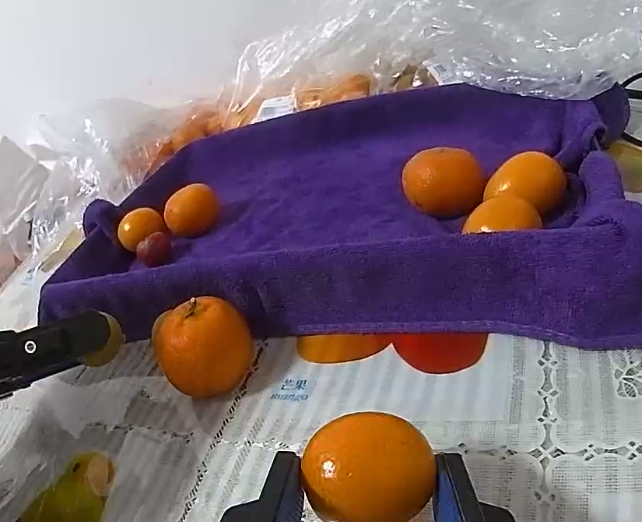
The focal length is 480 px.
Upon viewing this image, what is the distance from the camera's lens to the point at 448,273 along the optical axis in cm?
17.0

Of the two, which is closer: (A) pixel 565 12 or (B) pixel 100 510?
(B) pixel 100 510

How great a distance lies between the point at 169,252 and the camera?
31.4 cm

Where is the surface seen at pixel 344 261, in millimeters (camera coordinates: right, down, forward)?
(9, 0, 185)

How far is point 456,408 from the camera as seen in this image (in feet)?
0.495

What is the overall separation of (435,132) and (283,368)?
0.215 m

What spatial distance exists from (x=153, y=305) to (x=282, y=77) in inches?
12.76

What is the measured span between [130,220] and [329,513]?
0.290m

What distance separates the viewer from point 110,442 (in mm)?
197

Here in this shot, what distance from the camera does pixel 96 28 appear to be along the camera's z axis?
584 mm

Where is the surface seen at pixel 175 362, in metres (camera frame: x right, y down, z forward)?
(-0.059, 0.039, 0.184)

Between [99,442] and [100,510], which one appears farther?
[99,442]

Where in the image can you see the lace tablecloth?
(593, 399)

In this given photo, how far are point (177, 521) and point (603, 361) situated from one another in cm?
16.3

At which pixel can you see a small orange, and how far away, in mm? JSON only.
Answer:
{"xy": [369, 473], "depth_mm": 95}

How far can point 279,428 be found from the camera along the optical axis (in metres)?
0.171

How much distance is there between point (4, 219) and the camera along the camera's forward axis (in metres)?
0.626

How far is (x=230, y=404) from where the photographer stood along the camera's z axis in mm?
191
